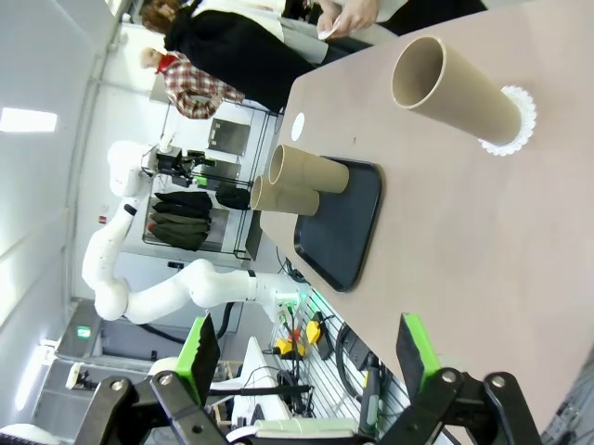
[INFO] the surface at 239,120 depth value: 168 inches
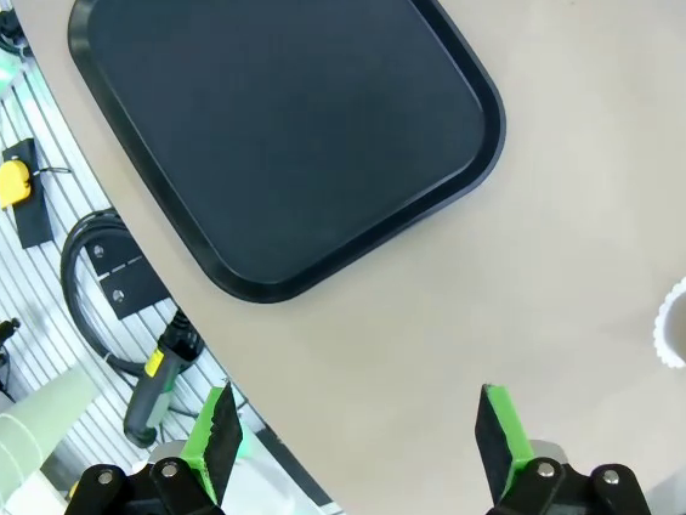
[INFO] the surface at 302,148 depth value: 13 inches
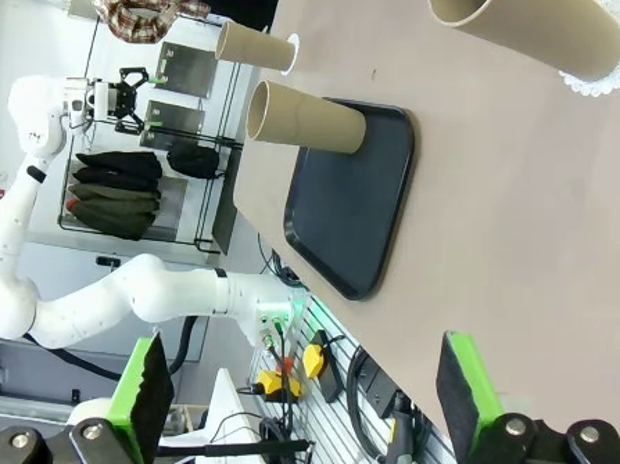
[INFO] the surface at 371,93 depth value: 28 inches
